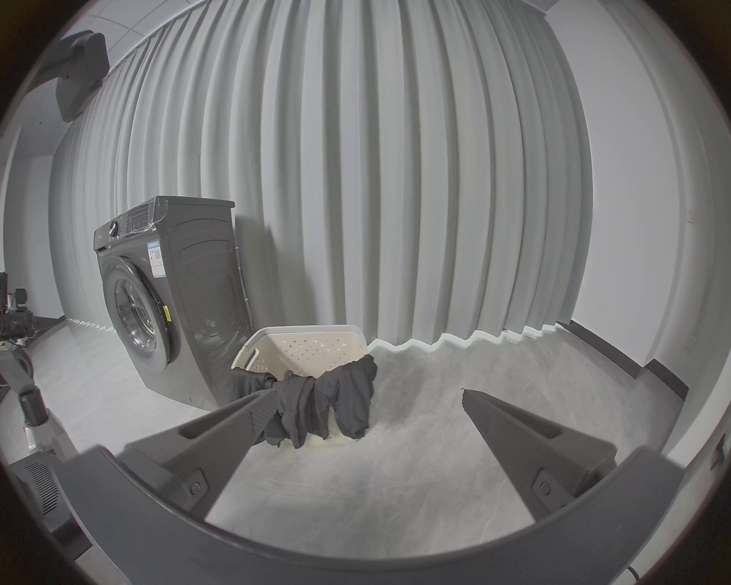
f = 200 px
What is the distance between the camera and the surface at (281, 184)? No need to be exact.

around 33 inches

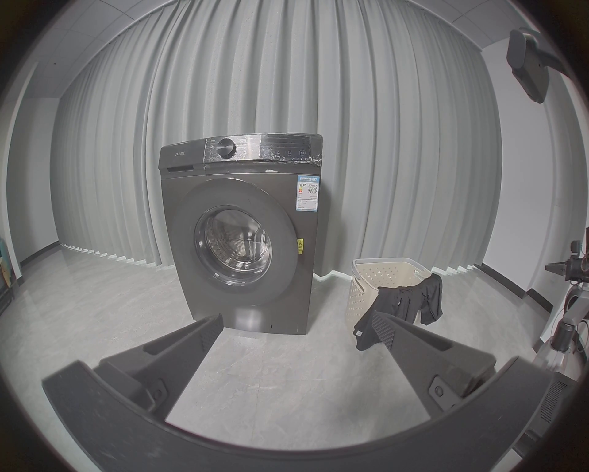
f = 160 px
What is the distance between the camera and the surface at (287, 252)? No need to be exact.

around 20 inches

